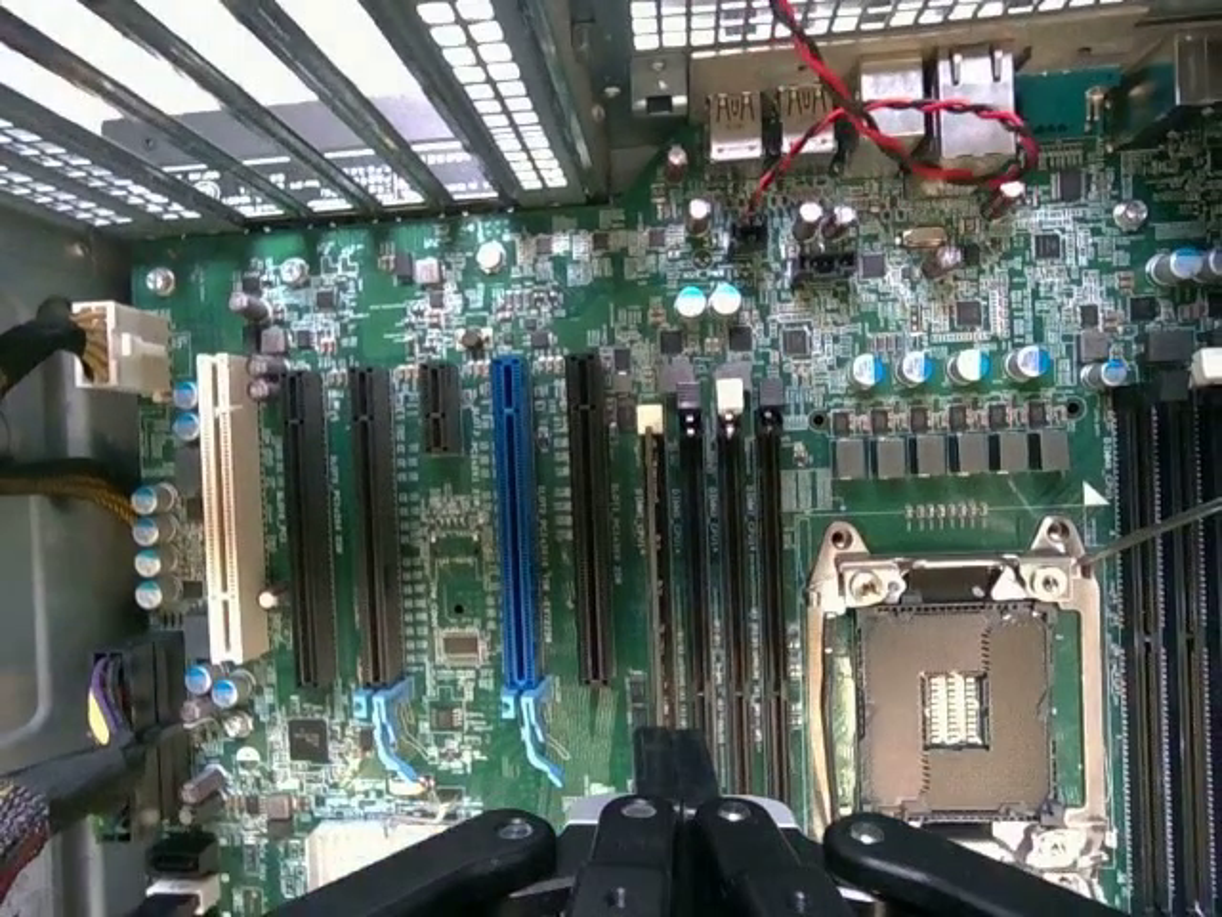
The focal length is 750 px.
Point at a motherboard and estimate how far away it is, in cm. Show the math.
Position in the image: (537, 482)
Edges: (178, 497), (1190, 488)
Span in pixels = √((1190 - 178)² + (497 - 488)²) = 1012 px
Actual span ≈ 27.9 cm
Distance = focal length · actual span / span in pixels = 750 · 27.9 / 1012 = 20.7 cm
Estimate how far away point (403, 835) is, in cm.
21.2
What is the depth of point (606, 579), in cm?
20.6
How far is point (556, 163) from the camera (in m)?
0.18
